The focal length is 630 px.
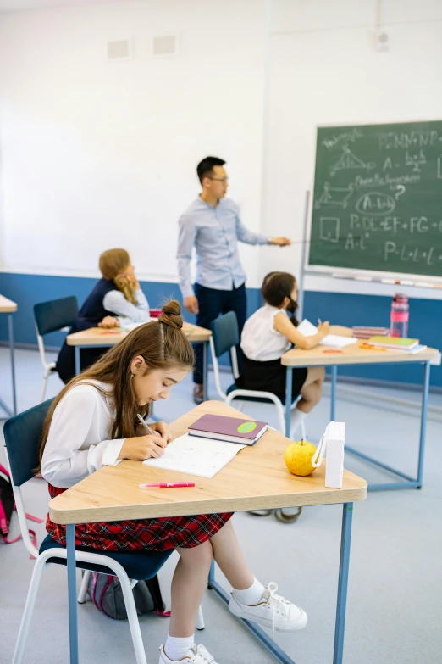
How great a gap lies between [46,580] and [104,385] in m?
0.97

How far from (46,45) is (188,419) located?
4.55 meters

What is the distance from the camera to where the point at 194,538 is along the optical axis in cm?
166

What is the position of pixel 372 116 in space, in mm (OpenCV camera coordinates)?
(1091, -1543, 4547)

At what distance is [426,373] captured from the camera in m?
3.08

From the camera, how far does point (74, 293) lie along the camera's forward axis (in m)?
5.66

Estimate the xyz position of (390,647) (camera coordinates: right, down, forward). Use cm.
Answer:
(53, 98, 196)

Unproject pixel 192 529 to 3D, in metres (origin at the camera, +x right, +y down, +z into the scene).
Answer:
(-0.07, 0.51, 1.65)

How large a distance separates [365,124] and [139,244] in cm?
211

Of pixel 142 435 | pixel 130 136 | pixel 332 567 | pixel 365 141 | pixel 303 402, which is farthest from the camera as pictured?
pixel 130 136

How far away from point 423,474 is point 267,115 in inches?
115

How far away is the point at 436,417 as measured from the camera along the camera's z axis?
4176 millimetres

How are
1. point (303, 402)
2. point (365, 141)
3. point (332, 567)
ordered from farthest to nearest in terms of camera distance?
point (365, 141) → point (303, 402) → point (332, 567)

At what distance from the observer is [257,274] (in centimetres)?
500

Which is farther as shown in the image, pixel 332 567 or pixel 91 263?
pixel 91 263

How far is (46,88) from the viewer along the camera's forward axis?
547 cm

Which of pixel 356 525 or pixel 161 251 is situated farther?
pixel 161 251

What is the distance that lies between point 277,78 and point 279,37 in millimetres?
283

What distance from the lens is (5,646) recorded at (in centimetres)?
193

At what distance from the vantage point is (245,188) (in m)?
4.91

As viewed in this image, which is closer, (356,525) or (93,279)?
(356,525)

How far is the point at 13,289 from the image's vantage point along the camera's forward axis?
5.92m

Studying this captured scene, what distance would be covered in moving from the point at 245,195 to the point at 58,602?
348cm
